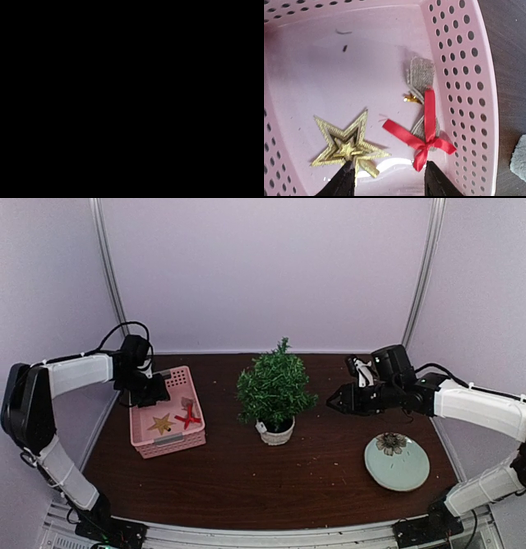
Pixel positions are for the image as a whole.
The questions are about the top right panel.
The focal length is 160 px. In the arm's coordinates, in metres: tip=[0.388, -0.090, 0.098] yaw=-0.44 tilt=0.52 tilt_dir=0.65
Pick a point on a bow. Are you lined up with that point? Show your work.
Bow: pixel (427, 143)
Spot straight below the gripper: (371, 135)
Offset right in the picture ~ 0.065 m
Offset up in the picture ~ -0.013 m
Picture right, in the arm's axes = (cos(yaw), sin(yaw)) = (cos(-0.44), sin(-0.44)) = (0.905, -0.426)
Picture up, in the arm's axes = (-sin(yaw), cos(yaw)) = (0.426, 0.905)
Move = offset right * picture right + offset up * picture up = 0.065 * (0.905, -0.426) + (-0.013) * (0.426, 0.905) = (0.053, -0.039) m
New position = tip + move = (0.388, -0.090) + (0.053, -0.039) = (0.441, -0.129) m
Distance to move = sqrt(0.053**2 + (-0.039)**2) = 0.066 m
Lined up (within 0.02 m)? 0.066 >= 0.02, so no
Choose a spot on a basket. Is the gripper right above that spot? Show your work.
Basket: pixel (302, 84)
Spot straight below the gripper: (371, 135)
Offset right in the picture ~ -0.073 m
Offset up in the picture ~ 0.055 m
Picture right, in the arm's axes = (cos(yaw), sin(yaw)) = (cos(-0.44), sin(-0.44)) = (0.905, -0.426)
Picture up, in the arm's axes = (-sin(yaw), cos(yaw)) = (0.426, 0.905)
Move = offset right * picture right + offset up * picture up = -0.073 * (0.905, -0.426) + 0.055 * (0.426, 0.905) = (-0.043, 0.081) m
New position = tip + move = (0.388, -0.090) + (-0.043, 0.081) = (0.345, -0.009) m
Distance to move = sqrt((-0.043)**2 + 0.081**2) = 0.092 m
Lined up (within 0.02 m)? 0.092 >= 0.02, so no
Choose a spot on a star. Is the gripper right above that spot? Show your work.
Star: pixel (348, 147)
Spot straight below the gripper: (371, 135)
Offset right in the picture ~ -0.025 m
Offset up in the picture ~ -0.013 m
Picture right, in the arm's axes = (cos(yaw), sin(yaw)) = (cos(-0.44), sin(-0.44)) = (0.905, -0.426)
Picture up, in the arm's axes = (-sin(yaw), cos(yaw)) = (0.426, 0.905)
Move = offset right * picture right + offset up * picture up = -0.025 * (0.905, -0.426) + (-0.013) * (0.426, 0.905) = (-0.028, -0.001) m
New position = tip + move = (0.388, -0.090) + (-0.028, -0.001) = (0.360, -0.091) m
Distance to move = sqrt((-0.028)**2 + (-0.001)**2) = 0.028 m
Lined up (within 0.02 m)? 0.028 >= 0.02, so no
